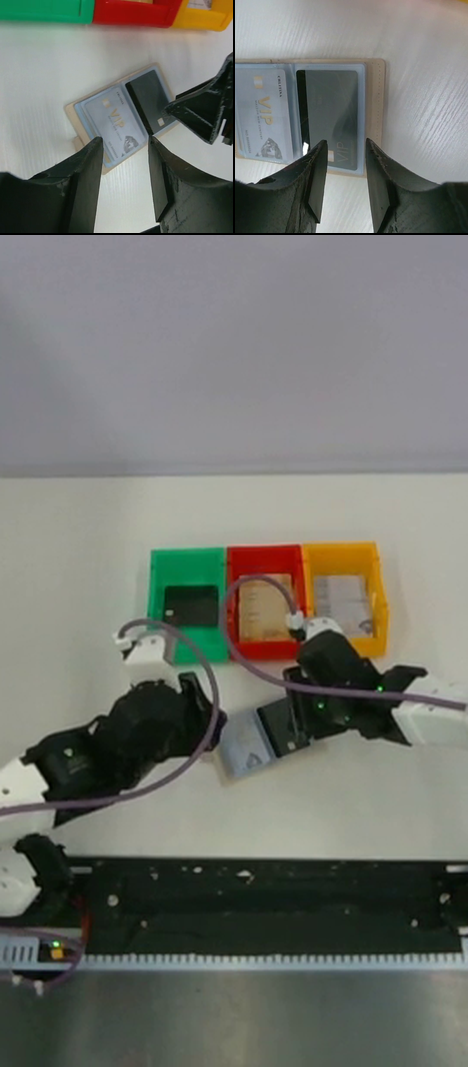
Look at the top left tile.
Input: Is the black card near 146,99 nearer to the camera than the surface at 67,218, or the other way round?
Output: The surface at 67,218, I think.
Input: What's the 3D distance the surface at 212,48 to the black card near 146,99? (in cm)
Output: My estimate is 18.5 centimeters.
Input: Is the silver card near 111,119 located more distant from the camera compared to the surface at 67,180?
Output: yes
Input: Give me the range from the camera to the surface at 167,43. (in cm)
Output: Estimated at 30.6 centimeters.
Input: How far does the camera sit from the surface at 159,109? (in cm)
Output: Somewhere near 28.5 centimeters.
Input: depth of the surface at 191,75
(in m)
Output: 0.323 meters, roughly.
